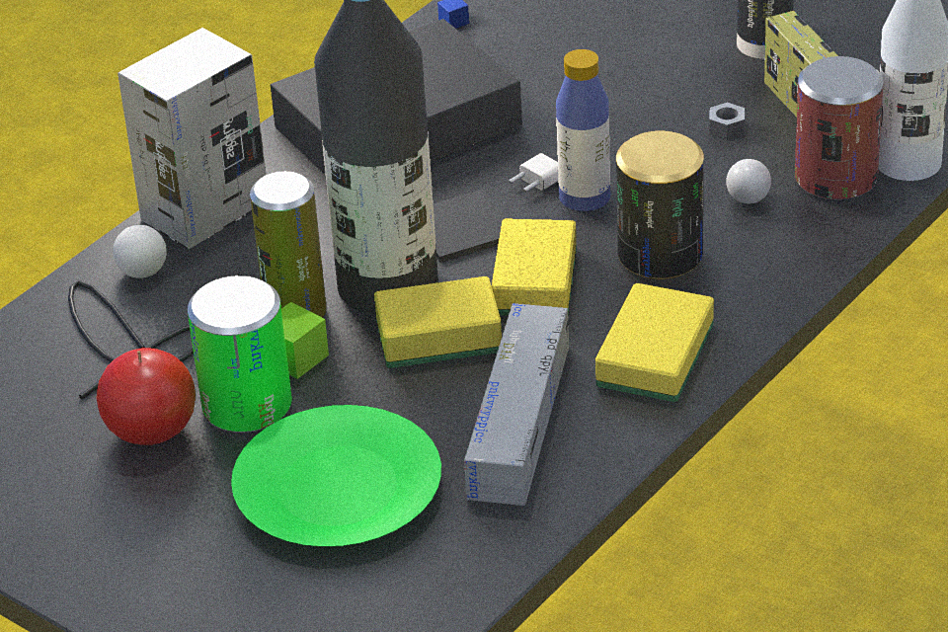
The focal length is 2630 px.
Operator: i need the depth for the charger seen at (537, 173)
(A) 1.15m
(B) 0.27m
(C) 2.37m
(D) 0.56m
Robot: (C) 2.37m
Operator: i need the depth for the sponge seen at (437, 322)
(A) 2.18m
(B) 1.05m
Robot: (A) 2.18m
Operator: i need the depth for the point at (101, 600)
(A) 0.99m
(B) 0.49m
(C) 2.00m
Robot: (C) 2.00m
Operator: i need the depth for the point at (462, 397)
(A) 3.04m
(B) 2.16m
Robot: (B) 2.16m
